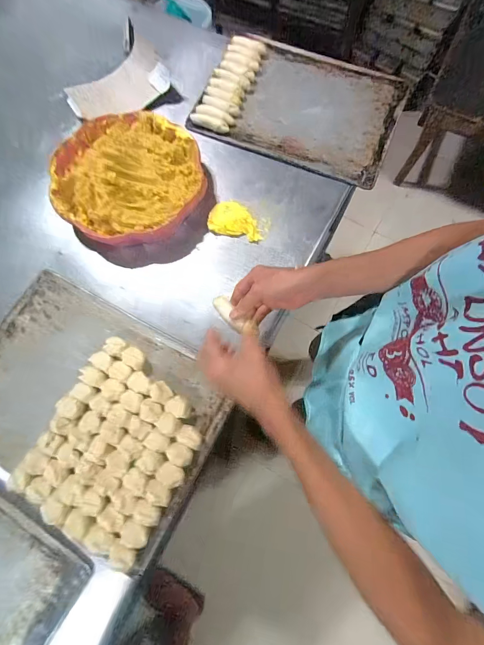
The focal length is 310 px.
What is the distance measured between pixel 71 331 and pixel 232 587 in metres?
1.318

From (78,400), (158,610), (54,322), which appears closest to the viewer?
(78,400)

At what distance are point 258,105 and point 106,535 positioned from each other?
90.1cm

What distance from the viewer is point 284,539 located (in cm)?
152.6

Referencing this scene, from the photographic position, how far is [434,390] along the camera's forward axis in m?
0.295

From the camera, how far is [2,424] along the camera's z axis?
1.858ft

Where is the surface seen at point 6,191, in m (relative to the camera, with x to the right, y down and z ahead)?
(-0.498, -0.280, 0.681)

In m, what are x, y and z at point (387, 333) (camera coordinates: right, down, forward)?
(0.193, 0.014, 0.408)

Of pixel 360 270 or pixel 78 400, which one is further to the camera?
pixel 78 400

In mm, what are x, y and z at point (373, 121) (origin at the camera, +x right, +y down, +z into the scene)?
(304, -467, 687)

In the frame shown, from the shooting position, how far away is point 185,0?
1.563 m

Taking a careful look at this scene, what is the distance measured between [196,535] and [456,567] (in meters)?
1.365

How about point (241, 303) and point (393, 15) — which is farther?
point (393, 15)

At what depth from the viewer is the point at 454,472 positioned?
9.97 inches

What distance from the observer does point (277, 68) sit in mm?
747

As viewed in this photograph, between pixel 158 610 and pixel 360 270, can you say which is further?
pixel 158 610

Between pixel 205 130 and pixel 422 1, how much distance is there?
1317 mm

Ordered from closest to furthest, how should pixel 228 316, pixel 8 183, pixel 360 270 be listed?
pixel 360 270, pixel 228 316, pixel 8 183

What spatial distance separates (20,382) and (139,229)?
34.2 centimetres

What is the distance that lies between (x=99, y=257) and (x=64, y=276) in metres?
0.078

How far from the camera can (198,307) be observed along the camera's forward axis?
61.6cm

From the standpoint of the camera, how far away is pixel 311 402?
58.6 cm

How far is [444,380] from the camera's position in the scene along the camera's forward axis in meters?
0.282
